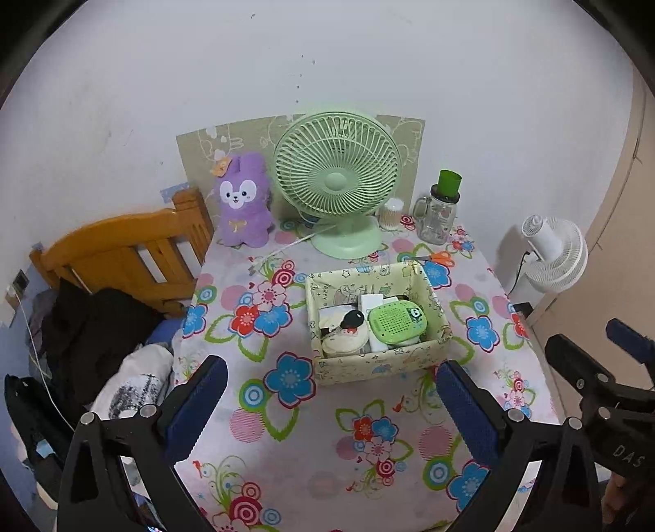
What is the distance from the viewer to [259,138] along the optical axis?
0.485 m

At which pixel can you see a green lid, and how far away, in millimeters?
[449, 183], 472 millimeters

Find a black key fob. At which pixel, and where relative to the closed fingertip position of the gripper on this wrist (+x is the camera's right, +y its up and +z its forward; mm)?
[353, 317], offset (37, -15, 257)

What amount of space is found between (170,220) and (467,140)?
32.29 inches

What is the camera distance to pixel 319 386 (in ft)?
1.221

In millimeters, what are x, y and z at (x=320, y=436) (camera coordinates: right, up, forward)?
(-14, -221, 320)

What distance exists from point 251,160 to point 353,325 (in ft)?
1.366

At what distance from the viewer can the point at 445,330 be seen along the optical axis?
0.330 meters

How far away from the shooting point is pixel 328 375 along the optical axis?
335 mm

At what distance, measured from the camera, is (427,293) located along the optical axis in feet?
1.257

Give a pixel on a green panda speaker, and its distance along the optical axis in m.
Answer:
(397, 321), 0.380 m

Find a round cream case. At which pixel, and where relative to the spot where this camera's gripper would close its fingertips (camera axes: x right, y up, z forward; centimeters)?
(344, 346), offset (2.2, -5.5, 23.3)

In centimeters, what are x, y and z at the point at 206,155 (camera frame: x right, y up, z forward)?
(-29.7, 31.2, 49.0)

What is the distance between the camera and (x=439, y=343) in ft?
1.027

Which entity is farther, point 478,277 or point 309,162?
point 478,277

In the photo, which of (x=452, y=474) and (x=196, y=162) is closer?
(x=452, y=474)

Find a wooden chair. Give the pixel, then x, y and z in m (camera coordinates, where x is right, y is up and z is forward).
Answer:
(123,254), at (-0.679, 0.104, 0.615)

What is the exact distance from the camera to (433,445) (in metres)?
0.301

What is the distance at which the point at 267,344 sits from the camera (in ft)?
1.382

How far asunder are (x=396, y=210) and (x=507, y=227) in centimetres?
53.3

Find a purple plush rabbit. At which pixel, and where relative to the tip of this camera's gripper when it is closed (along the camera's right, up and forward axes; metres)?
(244,203), offset (-0.190, 0.218, 0.382)

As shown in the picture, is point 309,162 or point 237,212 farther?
point 237,212

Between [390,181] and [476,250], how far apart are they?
0.359 metres
